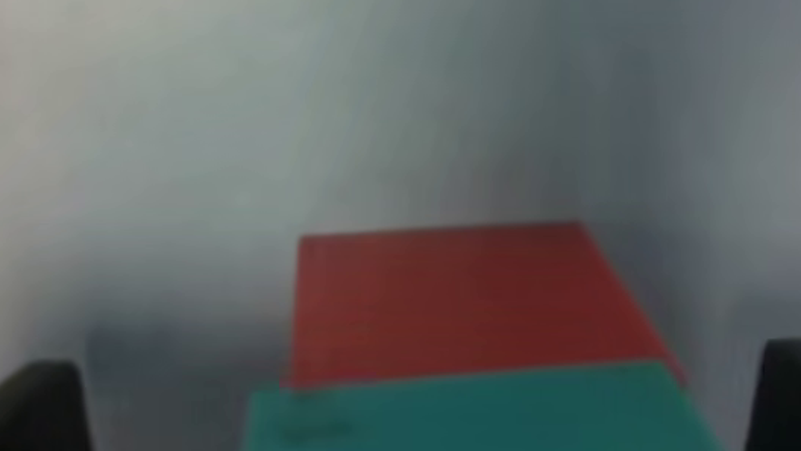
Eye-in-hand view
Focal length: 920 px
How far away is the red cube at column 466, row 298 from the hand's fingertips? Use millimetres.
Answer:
18 mm
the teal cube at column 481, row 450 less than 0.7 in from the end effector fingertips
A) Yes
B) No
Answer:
B)
